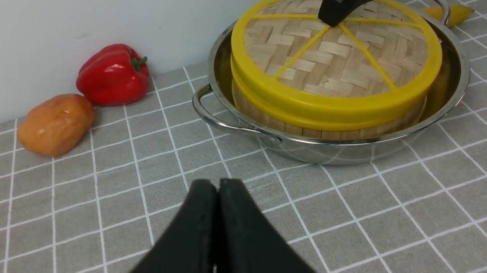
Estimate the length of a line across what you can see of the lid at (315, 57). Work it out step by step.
True size: about 20.3 cm
Edges: (232, 52), (440, 65)
Size in the image = sqrt((440 - 232)^2 + (65 - 52)^2) = 208 px
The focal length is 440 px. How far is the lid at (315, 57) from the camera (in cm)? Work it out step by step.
Depth = focal length * true size / size in the image = 440 * 20.3 / 208 = 42.9 cm
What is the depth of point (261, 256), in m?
0.078
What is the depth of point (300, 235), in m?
0.405
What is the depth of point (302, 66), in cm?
43.9
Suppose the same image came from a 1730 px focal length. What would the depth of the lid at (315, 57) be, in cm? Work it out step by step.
Depth = focal length * true size / size in the image = 1730 * 20.3 / 208 = 168.8 cm
